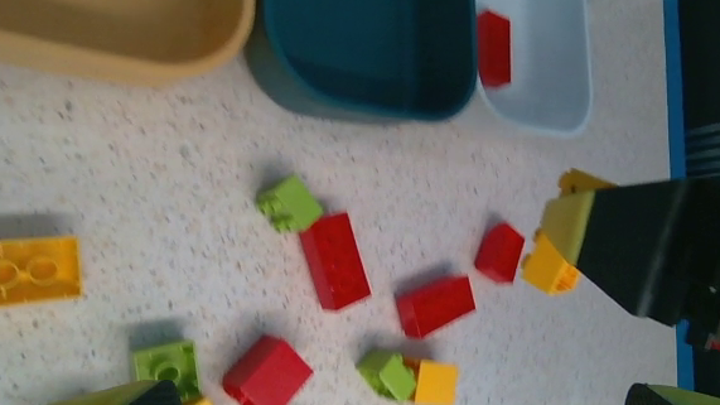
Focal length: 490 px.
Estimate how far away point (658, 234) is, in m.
0.19
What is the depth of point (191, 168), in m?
0.30
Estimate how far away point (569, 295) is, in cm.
52.8
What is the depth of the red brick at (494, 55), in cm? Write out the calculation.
True span ~ 6.9 cm
Endpoints: (493, 11), (495, 87)
Apparent span = sqrt((495 - 493)**2 + (87 - 11)**2) = 76 px
Distance = focal length * true span / apparent span = 490 * 6.9 / 76 = 44.5 cm
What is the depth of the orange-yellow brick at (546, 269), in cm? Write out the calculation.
True span ~ 2.7 cm
Endpoints: (531, 253), (566, 291)
Apparent span = sqrt((566 - 531)**2 + (291 - 253)**2) = 52 px
Distance = focal length * true span / apparent span = 490 * 2.7 / 52 = 25.4 cm
